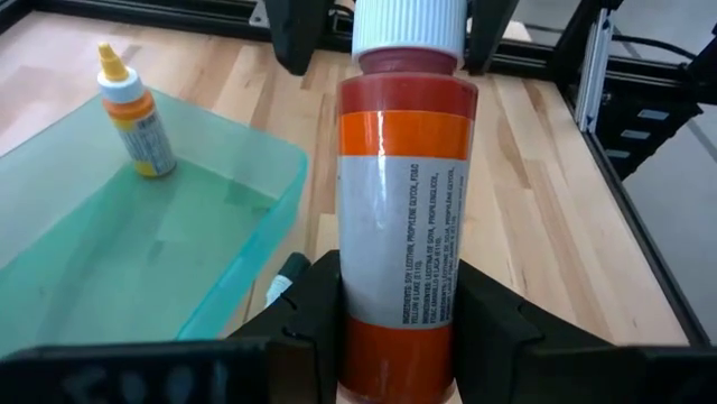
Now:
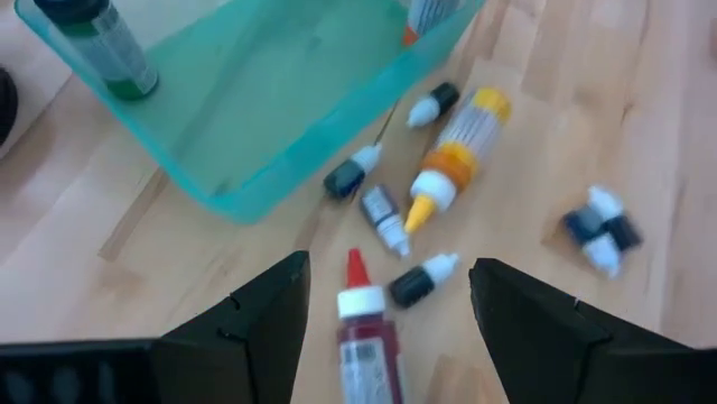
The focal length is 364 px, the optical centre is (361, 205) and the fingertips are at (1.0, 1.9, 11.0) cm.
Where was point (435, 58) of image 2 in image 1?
[281, 229]
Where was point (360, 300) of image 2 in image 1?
out of view
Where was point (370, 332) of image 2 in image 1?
out of view
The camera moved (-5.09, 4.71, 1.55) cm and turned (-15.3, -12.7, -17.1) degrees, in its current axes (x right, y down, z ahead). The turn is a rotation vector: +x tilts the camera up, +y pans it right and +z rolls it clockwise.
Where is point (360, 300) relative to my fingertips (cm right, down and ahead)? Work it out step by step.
Match in image 1: out of view, so can't triangulate
Depth: about 19.9 cm
Right of the camera = (x - centre x) * depth / focal length = (360 - 361) * 19.9 / 364 = -0.1 cm
Down from the camera = (y - centre y) * depth / focal length = (300 - 205) * 19.9 / 364 = 5.2 cm
From the fingertips = (right, down, depth) - fingertips = (-0.1, 5.2, 19.9) - (1.0, 1.9, 11.0) = (-1.1, 3.3, 8.9) cm
Would the fingertips close on that exact spot? no
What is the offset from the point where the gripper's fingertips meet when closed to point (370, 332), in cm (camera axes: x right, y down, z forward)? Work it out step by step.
Match in image 1: out of view, so can't triangulate
Depth: about 19.0 cm
Right of the camera = (x - centre x) * depth / focal length = (370 - 361) * 19.0 / 364 = 0.5 cm
Down from the camera = (y - centre y) * depth / focal length = (332 - 205) * 19.0 / 364 = 6.6 cm
From the fingertips = (right, down, depth) - fingertips = (0.5, 6.6, 19.0) - (1.0, 1.9, 11.0) = (-0.5, 4.7, 8.0) cm
Would the fingertips close on that exact spot? no
